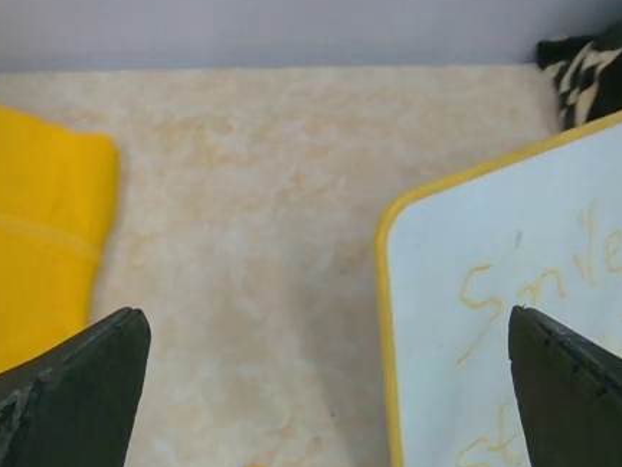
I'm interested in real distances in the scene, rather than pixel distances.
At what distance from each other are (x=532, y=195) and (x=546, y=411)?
10.50 inches

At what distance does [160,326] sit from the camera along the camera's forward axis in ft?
1.683

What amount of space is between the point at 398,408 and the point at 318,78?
44.5 cm

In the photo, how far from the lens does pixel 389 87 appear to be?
0.724 meters

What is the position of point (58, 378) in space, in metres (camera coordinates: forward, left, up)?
(0.102, 0.041, -0.024)

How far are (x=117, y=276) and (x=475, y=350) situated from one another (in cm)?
30.5

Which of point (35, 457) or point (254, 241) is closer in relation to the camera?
point (35, 457)

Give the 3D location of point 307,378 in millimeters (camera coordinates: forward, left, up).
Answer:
(515, 3, -120)

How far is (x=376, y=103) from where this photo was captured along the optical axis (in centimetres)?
70.6

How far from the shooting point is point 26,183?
0.504 meters

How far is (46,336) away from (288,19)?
1.324ft

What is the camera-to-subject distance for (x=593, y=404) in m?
0.097

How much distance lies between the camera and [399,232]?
1.047 ft

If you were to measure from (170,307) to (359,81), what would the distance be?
35.4 cm

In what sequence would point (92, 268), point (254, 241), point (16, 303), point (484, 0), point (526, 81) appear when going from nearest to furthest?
point (16, 303)
point (92, 268)
point (254, 241)
point (484, 0)
point (526, 81)

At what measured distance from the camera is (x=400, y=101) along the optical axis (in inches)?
28.22

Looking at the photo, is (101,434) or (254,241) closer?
(101,434)

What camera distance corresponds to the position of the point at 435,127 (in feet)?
2.310

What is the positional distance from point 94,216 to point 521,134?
1.603ft

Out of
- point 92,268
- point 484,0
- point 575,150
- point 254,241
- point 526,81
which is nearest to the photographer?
point 575,150

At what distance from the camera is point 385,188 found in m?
0.641

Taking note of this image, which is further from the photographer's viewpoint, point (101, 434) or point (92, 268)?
point (92, 268)

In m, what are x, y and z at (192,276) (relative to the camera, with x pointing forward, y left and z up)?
(0.543, 0.103, -0.037)
